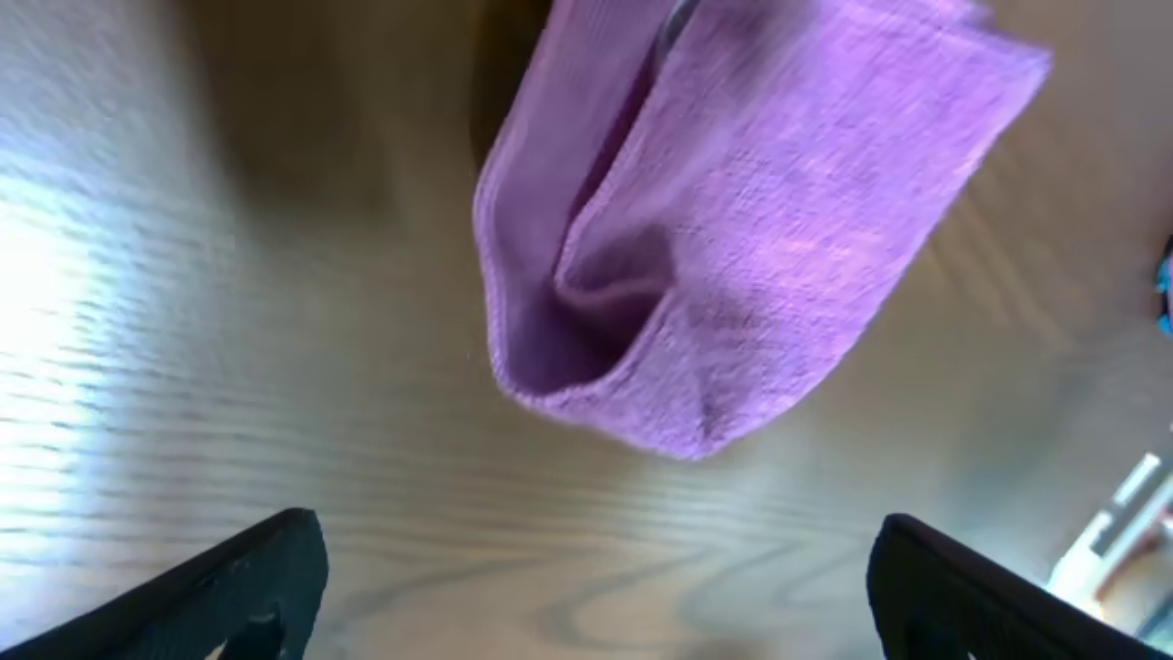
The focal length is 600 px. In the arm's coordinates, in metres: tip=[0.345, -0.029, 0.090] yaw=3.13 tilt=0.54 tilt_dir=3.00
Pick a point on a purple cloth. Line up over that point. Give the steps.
Purple cloth: pixel (715, 195)
Going straight down, the gripper lands at: (406, 291)
Offset right in the image ≈ 0.081 m
Offset up in the image ≈ 0.027 m
Image right, in the arm's axes = (cos(yaw), sin(yaw)) = (cos(3.13), sin(3.13)) = (-1.000, 0.012)
Image up, in the arm's axes = (-sin(yaw), cos(yaw)) = (-0.012, -1.000)
Move = offset right × image right + offset up × image up = 0.081 × (-1.000, 0.012) + 0.027 × (-0.012, -1.000) = (-0.081, -0.026) m
Target = tip + move = (0.345, -0.029) + (-0.081, -0.026) = (0.264, -0.055) m
Distance to move = √((-0.081)² + (-0.026)²) = 0.085 m
Lined up before moving (within 0.02 m)? 0.085 ≥ 0.02, so no
